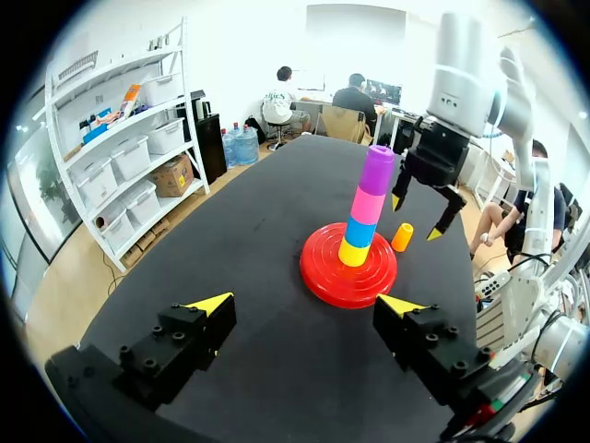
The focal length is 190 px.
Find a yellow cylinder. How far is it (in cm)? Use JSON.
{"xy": [353, 256], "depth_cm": 28.5}
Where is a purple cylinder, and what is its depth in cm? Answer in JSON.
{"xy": [378, 168], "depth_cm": 19.7}
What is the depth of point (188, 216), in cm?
40.7
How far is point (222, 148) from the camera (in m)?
1.778
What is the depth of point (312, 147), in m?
0.734
